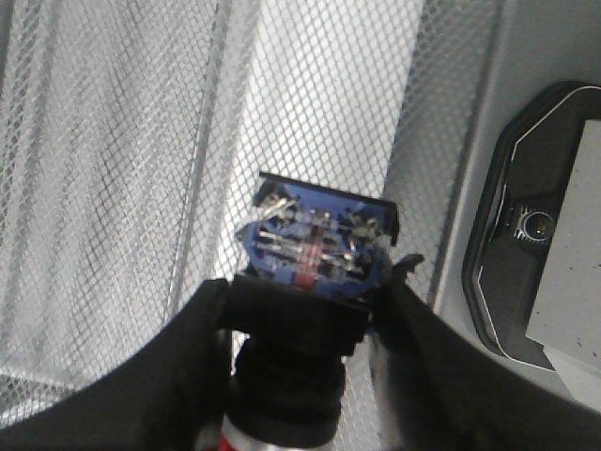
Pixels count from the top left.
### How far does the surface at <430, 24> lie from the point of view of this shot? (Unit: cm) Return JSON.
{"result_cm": 21.9}

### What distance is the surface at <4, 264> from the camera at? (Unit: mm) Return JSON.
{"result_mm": 233}

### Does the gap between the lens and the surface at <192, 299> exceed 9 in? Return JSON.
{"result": false}

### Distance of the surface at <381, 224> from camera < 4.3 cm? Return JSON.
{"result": false}

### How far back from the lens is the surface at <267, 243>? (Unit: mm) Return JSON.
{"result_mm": 105}

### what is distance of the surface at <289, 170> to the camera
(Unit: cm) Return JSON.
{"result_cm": 22.3}

